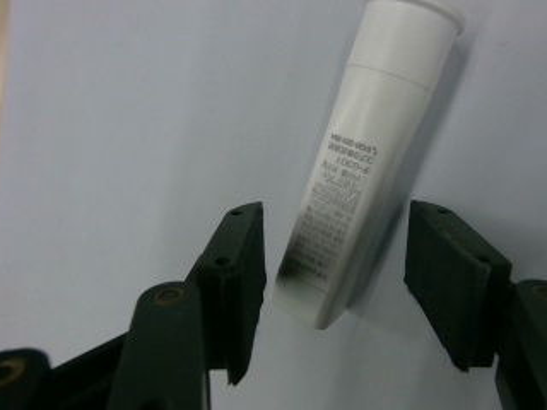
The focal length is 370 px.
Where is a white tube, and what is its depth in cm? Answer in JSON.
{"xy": [409, 29], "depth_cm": 8.7}
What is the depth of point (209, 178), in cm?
14.5
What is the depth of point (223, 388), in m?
0.143
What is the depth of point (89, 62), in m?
0.174
